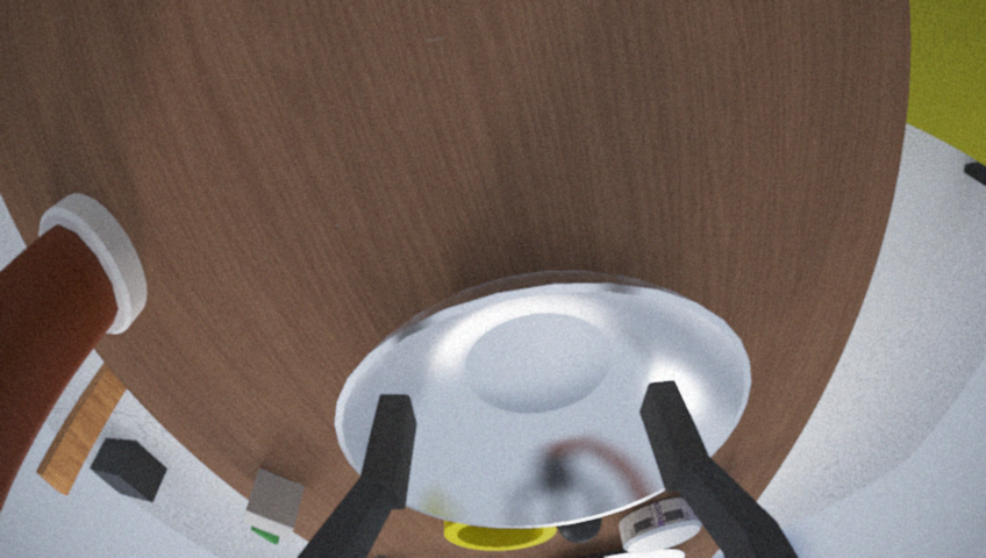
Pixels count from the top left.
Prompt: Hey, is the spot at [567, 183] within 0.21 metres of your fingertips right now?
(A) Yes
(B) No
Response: A

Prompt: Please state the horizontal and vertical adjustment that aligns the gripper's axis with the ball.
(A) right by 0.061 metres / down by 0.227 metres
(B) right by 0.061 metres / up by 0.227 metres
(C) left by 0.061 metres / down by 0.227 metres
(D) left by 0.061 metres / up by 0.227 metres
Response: A

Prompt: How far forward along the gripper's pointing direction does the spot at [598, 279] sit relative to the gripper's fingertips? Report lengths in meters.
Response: 0.016 metres

